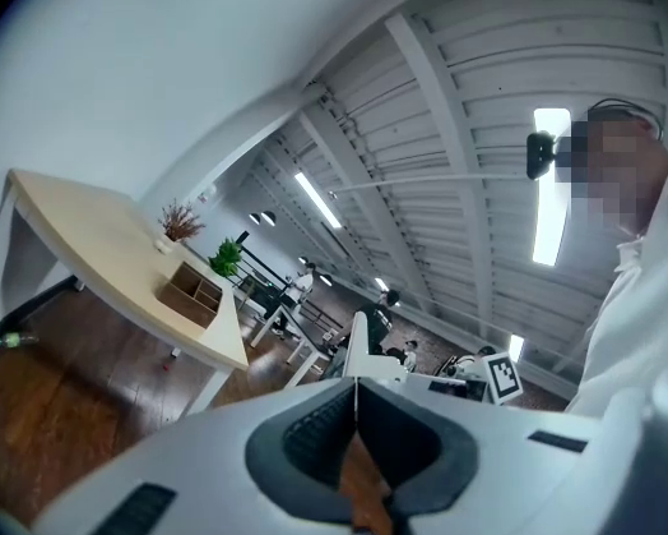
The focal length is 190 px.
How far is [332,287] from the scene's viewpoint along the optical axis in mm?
5339

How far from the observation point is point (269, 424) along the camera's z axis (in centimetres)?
6.2

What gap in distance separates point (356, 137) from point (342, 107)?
0.404m

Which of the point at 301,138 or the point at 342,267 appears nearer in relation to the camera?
the point at 301,138

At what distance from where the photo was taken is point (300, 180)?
2.926 metres

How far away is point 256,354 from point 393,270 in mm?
3481

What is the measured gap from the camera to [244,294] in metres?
3.682

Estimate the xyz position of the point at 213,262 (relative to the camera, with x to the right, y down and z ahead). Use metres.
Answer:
(-0.635, -0.034, 0.953)

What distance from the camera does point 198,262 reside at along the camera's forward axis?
1.183 m

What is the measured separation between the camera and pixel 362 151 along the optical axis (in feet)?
7.792

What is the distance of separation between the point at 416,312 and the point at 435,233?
242.8 cm

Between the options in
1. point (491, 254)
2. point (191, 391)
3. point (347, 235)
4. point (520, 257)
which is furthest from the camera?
point (347, 235)

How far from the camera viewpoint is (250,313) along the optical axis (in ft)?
11.973

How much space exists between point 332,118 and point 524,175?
2.247 metres

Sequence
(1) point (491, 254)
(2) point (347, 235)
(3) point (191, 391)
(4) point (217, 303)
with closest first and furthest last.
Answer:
(4) point (217, 303), (3) point (191, 391), (1) point (491, 254), (2) point (347, 235)

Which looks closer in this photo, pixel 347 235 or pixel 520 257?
pixel 520 257

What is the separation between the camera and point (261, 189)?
5.116 m

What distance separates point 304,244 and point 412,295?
3.102 m

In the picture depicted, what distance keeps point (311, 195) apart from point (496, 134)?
2.595 metres

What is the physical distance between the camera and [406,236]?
3.261 m

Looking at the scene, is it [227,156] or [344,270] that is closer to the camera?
[227,156]

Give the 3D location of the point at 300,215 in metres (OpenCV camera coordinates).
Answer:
(-0.892, -1.370, 5.015)

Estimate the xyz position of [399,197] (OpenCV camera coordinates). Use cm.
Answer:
(92.6, -103.0, 261.5)
